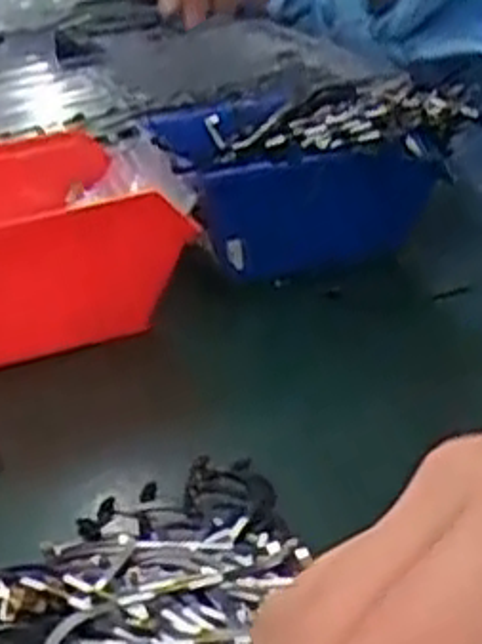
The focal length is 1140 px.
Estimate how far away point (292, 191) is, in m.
0.545
